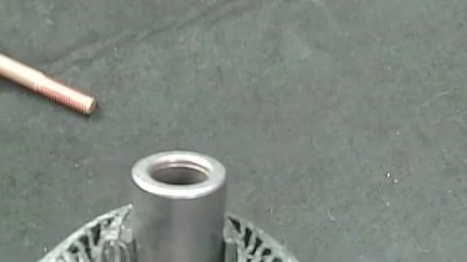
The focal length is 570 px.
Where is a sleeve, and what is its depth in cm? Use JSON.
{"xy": [177, 247], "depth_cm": 11.6}
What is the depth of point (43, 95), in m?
0.29
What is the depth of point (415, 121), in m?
0.26
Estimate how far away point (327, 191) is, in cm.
26.1
